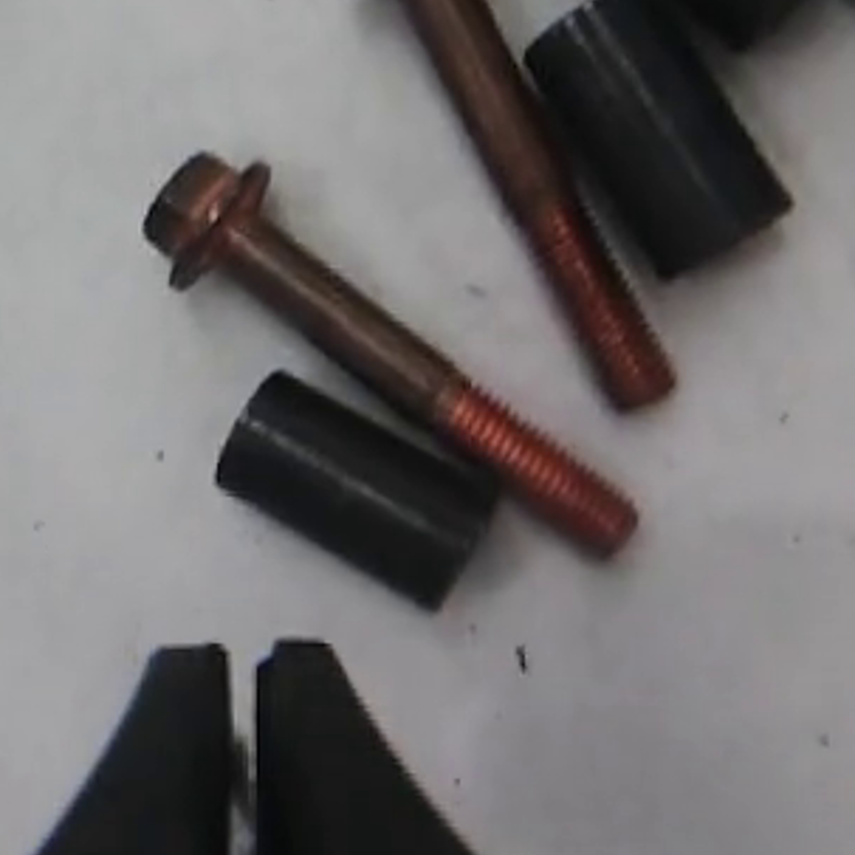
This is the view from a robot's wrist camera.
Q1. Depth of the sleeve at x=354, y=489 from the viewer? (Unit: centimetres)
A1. 17.2 centimetres

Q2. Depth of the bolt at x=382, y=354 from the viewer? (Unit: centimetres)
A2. 17.7 centimetres

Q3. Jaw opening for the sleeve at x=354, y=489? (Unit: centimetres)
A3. 1.7 centimetres

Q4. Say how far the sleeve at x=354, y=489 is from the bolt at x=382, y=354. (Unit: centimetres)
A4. 1.8 centimetres

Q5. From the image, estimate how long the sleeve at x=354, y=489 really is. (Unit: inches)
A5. 1.3 inches

